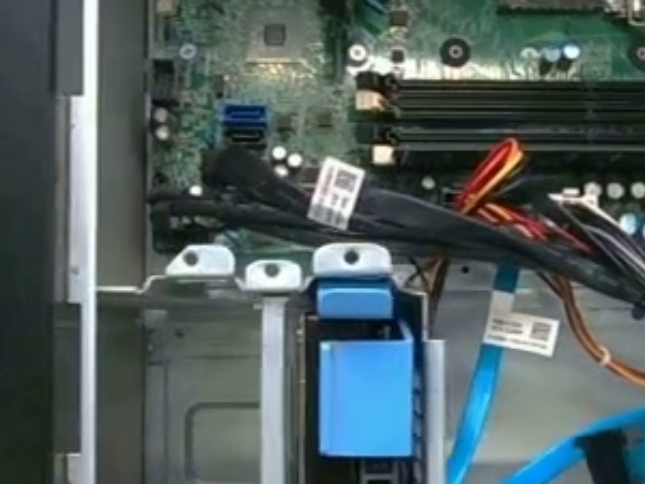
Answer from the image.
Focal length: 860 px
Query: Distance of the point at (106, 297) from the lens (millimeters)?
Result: Somewhere near 197 millimeters.
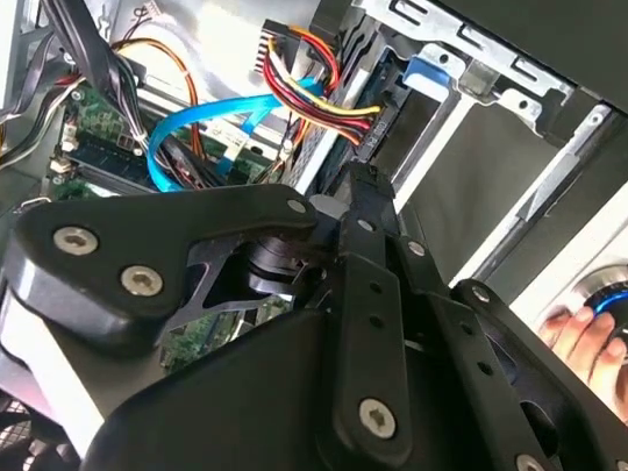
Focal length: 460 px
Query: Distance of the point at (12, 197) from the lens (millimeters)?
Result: Somewhere near 335 millimeters.
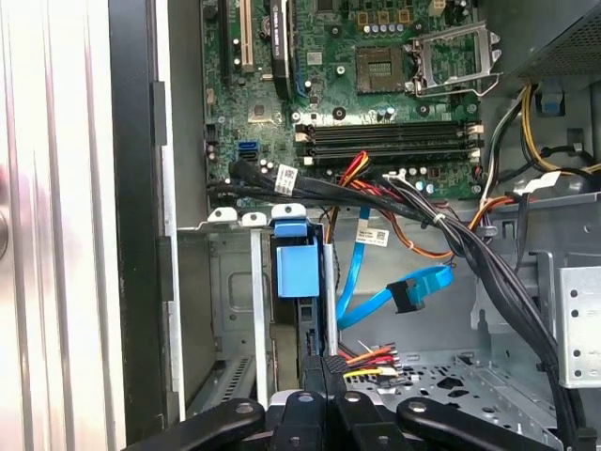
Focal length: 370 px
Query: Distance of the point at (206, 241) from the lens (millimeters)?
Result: Somewhere near 333 millimeters.
